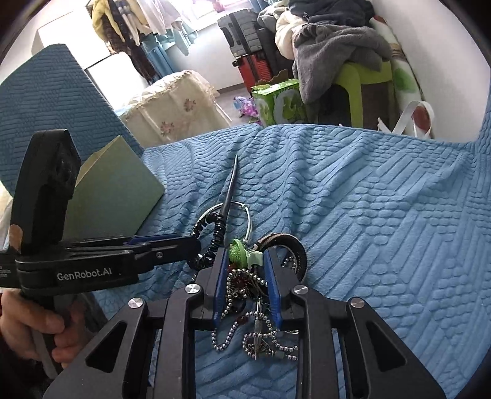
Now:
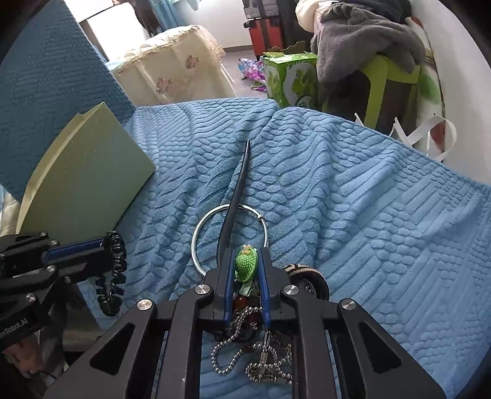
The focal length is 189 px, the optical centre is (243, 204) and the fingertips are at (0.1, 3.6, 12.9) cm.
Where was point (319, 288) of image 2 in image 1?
[297, 252]
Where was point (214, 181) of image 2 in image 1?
[210, 189]
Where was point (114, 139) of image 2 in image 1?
[130, 165]
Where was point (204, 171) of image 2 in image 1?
[203, 186]
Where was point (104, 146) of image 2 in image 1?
[122, 170]
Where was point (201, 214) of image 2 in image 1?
[199, 215]
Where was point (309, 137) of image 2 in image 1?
[286, 144]
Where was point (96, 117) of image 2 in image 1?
[116, 147]
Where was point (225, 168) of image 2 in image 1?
[218, 178]
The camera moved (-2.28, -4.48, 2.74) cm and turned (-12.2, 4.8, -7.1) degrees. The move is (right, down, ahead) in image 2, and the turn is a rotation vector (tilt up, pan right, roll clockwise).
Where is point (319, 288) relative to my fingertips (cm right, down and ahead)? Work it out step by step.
Match in image 1: (297, 252)
Lens distortion: too large to triangulate
Depth: about 10.9 cm
Right of the camera: about 5.0 cm
Down from the camera: about 5.6 cm
Offset = (right, down, depth) - fingertips = (5.0, 5.6, 10.9) - (0.1, 3.6, 12.9) = (4.9, 2.0, -2.0) cm
Would the fingertips close on that exact spot? maybe
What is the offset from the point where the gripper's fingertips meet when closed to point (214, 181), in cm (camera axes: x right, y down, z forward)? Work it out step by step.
Match in image 1: (210, 189)
Lens distortion: small
Without the rotation = (210, 189) rotated by (12.2, -4.8, 7.1) degrees = (196, 141)
Disparity in y = 141 - 181 = -40 px
Pixels from centre = 141 - 204 = -63 px
Depth = (focal length * move down - pixels from centre * move ahead) / disparity = (189 * (-4.48) - (-63) * 2.74) / (-40) = (-846.72 - (-172.62)) / (-40) = -674.1 / (-40) = 16.9 cm
Right of the camera = (x - centre x) * depth / focal length = (214 - 243) * 16.9 / 189 = -2.6 cm
Down from the camera = (y - centre y) * depth / focal length = (181 - 204) * 16.9 / 189 = -2.1 cm
Offset = (right, down, depth) - fingertips = (-2.6, -2.1, 16.9) - (0.1, 3.6, 12.9) = (-2.7, -5.7, 4.0) cm
Would the fingertips close on that exact spot? no
